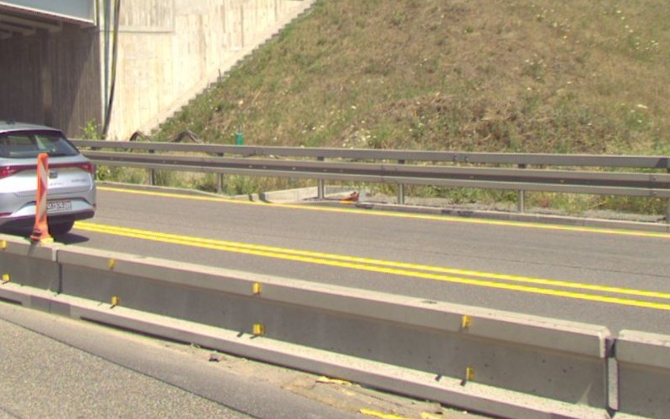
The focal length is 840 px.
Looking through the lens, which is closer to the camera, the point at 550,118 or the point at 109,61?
the point at 550,118

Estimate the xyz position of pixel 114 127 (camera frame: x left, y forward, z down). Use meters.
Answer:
(7.24, 26.98, -2.56)

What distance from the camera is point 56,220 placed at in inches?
341

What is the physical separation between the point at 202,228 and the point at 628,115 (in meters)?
12.3

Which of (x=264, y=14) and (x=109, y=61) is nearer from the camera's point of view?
(x=109, y=61)

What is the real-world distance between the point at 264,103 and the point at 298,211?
11.1 m

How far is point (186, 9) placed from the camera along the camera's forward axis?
92.4 ft

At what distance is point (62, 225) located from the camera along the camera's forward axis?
345 inches

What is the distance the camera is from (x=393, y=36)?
2471 cm

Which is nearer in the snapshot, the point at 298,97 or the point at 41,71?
the point at 298,97

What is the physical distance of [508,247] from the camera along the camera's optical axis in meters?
10.1

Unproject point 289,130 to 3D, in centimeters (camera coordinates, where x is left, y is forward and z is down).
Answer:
(122, 2264, -206)

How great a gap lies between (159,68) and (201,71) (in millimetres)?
1552

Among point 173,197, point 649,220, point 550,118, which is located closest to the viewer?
point 649,220

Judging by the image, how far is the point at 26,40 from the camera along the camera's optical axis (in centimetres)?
2953

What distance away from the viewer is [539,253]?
973cm

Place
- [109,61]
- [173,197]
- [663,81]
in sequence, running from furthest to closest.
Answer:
[109,61] > [663,81] > [173,197]

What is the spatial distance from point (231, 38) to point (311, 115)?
7872 millimetres

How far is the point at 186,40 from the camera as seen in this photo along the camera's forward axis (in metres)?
28.2

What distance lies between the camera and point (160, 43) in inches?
1091

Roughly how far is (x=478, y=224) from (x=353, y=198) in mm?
4201

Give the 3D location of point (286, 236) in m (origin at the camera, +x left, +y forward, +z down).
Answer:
(0.63, 10.83, 0.33)

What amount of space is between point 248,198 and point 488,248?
23.9ft
